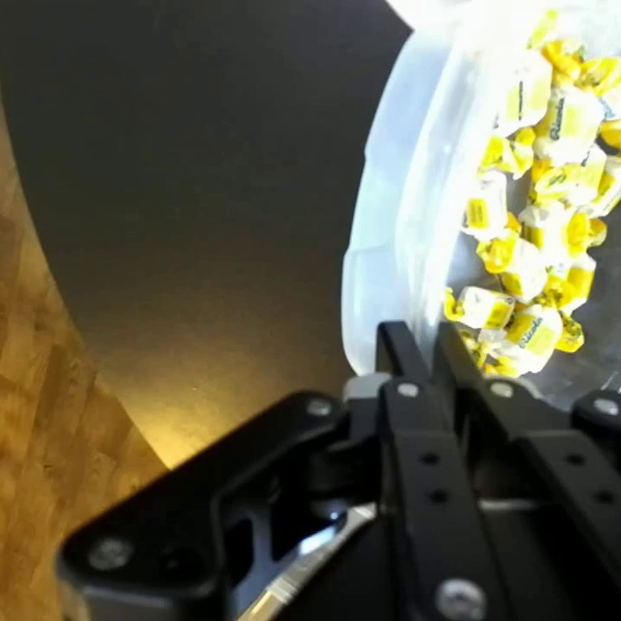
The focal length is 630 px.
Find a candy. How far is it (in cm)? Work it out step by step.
Position in the image: (567, 128)
Endpoints: (543, 117), (595, 139)
Apparent size = √((595 − 543)² + (139 − 117)²) = 56 px
True size ≈ 1.9 cm
Depth = focal length × true size ÷ apparent size = 630 × 1.9 ÷ 56 = 21.4 cm
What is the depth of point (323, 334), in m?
0.490
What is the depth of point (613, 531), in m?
0.080
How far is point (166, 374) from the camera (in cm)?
57.4
